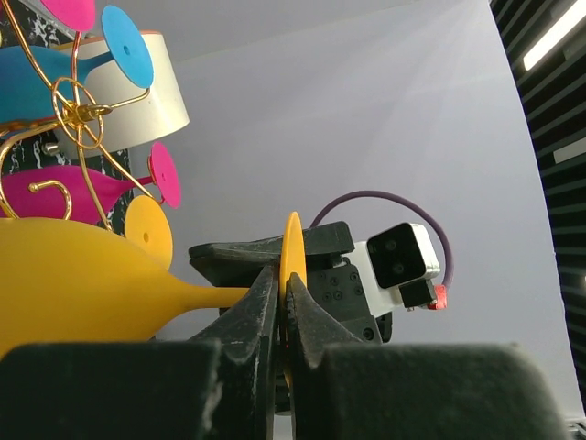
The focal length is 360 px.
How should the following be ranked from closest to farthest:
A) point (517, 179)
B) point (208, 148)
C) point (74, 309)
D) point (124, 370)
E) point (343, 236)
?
point (124, 370) → point (74, 309) → point (343, 236) → point (517, 179) → point (208, 148)

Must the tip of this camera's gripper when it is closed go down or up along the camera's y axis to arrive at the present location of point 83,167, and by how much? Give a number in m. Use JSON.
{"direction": "up", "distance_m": 0.063}

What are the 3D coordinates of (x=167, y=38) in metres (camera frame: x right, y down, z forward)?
(-0.303, -0.466, 0.902)

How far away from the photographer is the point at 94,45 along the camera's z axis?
0.54 metres

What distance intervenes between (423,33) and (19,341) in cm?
99.0

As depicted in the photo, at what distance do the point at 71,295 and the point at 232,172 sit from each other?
2.624 ft

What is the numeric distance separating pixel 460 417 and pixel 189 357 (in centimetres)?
2.3

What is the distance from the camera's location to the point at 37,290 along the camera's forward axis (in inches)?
5.56

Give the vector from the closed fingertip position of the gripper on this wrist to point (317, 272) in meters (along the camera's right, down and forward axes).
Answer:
(0.023, 0.016, 0.100)

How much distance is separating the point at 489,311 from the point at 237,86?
82.0 centimetres

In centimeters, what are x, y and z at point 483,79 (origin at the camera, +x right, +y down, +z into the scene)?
(45.4, -32.9, 81.3)

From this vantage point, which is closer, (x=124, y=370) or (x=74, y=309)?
(x=124, y=370)

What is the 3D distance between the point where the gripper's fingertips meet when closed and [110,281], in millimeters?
73

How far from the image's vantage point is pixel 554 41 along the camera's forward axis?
2203mm

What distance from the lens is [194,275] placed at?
0.92m

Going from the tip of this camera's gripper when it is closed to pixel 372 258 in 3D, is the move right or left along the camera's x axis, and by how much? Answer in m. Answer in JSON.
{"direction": "right", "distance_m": 0.068}

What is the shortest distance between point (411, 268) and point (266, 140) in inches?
28.17

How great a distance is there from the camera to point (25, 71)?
334 mm

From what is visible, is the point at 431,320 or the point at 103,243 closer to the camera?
the point at 103,243

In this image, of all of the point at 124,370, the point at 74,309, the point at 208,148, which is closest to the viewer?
the point at 124,370

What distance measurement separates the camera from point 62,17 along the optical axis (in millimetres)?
247

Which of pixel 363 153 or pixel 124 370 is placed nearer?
pixel 124 370

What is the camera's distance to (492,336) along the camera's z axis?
2.565 feet

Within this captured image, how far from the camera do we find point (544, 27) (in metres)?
2.31

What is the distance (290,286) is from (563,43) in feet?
9.51

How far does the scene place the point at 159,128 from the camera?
0.62 m

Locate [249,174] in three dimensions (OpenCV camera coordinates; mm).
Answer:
(-94, -122, 917)
